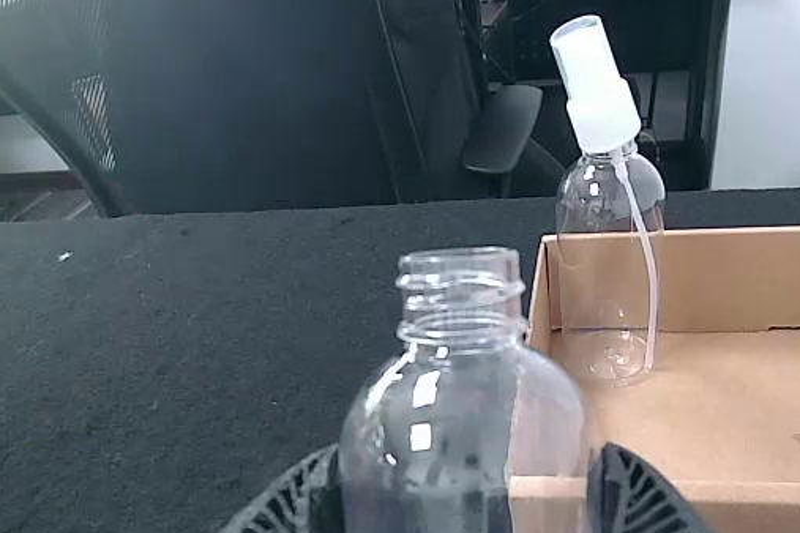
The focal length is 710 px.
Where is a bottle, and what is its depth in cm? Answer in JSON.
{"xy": [613, 188], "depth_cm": 27.6}
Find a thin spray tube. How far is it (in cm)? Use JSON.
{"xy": [616, 153], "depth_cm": 27.0}
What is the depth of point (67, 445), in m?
0.350
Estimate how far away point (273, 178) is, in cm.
80.9
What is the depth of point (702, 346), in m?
0.335
